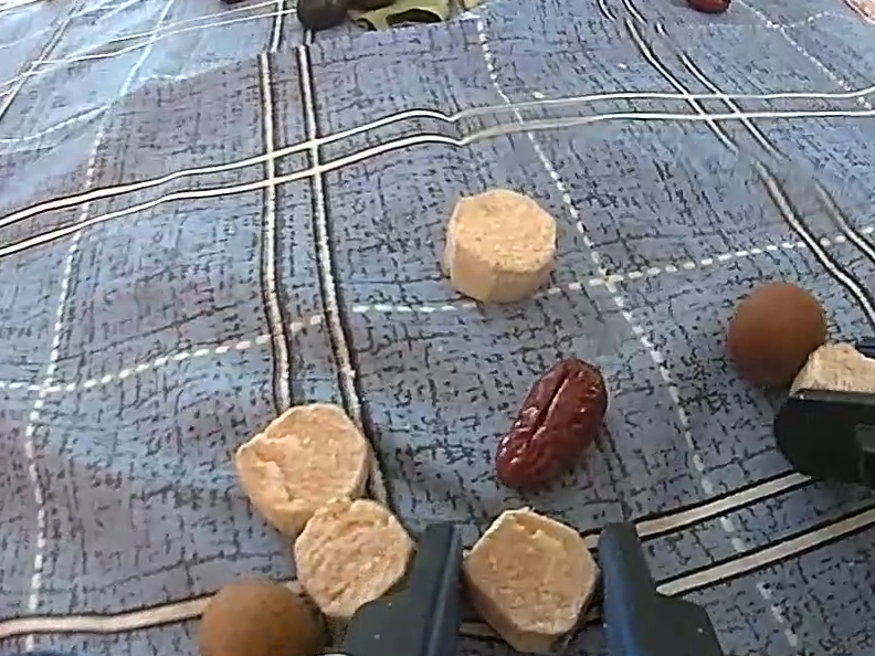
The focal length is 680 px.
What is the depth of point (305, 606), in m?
0.11
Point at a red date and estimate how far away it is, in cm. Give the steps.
Location: (552, 423)
Edges: (518, 490), (593, 365)
Size in pixels = sqrt((593 - 518)**2 + (490 - 365)**2) = 146 px
Physical size ~ 3.0 cm
Depth = focal length * physical size / size in pixels = 680 * 3.0 / 146 = 14.0 cm
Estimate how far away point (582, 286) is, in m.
0.17
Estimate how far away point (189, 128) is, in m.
0.22
